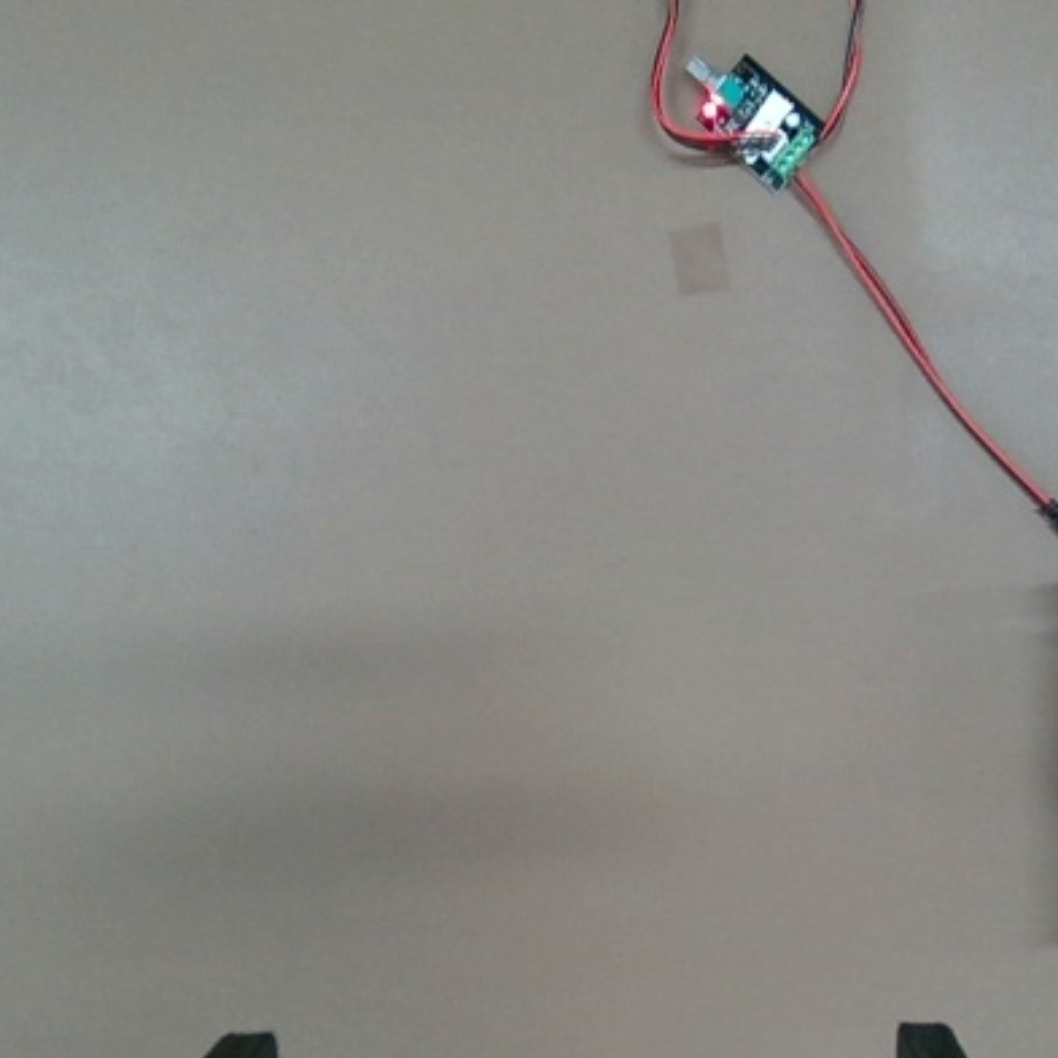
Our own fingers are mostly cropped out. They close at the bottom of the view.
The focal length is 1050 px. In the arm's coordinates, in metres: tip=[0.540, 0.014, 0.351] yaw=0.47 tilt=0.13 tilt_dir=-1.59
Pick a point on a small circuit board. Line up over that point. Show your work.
Small circuit board: at (744, 100)
Where the gripper would land: (684, 634)
Gap right in the picture ≈ 0.030 m
Gap up in the picture ≈ 0.243 m
Picture right, in the arm's axes = (cos(yaw), sin(yaw)) = (cos(0.47), sin(0.47)) = (0.892, 0.453)
Picture up, in the arm's axes = (-sin(yaw), cos(yaw)) = (-0.453, 0.892)
Move = gap right × picture right + gap up × picture up = 0.030 × (0.892, 0.453) + 0.243 × (-0.453, 0.892) = (-0.083, 0.230) m
Target = tip + move = (0.540, 0.014) + (-0.083, 0.230) = (0.457, 0.244) m
Distance to move = √((-0.083)² + 0.230²) = 0.245 m
Lined up to begin with (within 0.02 m)? 0.245 ≥ 0.02, so no
